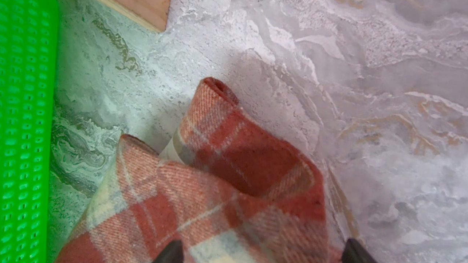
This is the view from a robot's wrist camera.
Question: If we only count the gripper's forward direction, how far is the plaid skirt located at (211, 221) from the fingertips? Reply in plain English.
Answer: The gripper's remaining advance to be level with the plaid skirt located at (211, 221) is 1.6 inches.

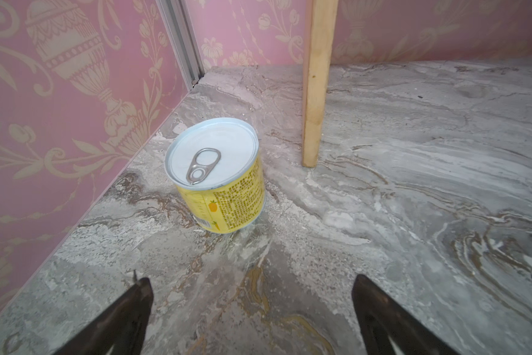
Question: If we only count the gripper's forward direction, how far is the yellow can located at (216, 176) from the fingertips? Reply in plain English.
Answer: The gripper's remaining advance to be level with the yellow can located at (216, 176) is 2.5 inches.

